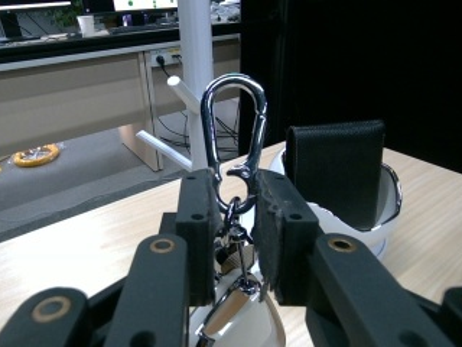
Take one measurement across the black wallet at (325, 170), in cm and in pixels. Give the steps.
Physical size ≈ 9.8 cm
Opposite edges: (284, 166), (381, 176)
Apparent size = √((381 - 284)² + (176 - 166)²) = 98 px
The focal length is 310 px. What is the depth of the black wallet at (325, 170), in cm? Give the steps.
Depth = focal length × physical size / apparent size = 310 × 9.8 / 98 = 31.0 cm
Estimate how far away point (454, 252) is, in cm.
34.7
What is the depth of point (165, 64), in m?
1.43
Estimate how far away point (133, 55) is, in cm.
133.4
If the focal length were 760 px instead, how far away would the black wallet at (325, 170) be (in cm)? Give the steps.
Depth = focal length × physical size / apparent size = 760 × 9.8 / 98 = 76.0 cm
